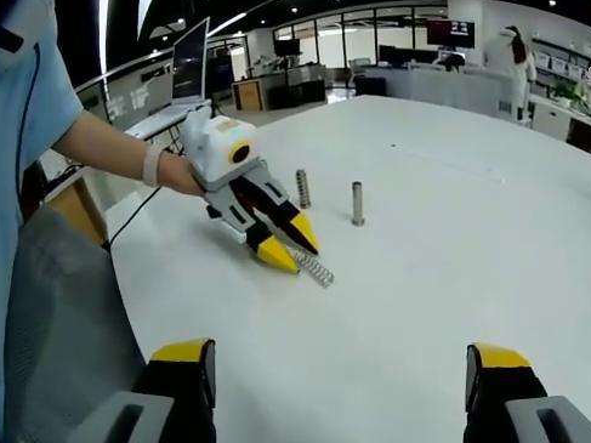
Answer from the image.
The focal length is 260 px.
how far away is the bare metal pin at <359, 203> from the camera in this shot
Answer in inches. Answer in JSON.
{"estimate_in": 12.2}

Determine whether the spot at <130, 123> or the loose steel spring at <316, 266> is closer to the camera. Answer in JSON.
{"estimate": "loose steel spring at <316, 266>"}

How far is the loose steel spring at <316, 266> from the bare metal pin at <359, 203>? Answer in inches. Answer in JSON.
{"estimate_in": 3.9}

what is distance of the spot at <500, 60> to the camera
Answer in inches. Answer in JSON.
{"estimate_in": 52.8}

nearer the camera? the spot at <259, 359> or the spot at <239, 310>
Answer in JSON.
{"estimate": "spot at <259, 359>"}

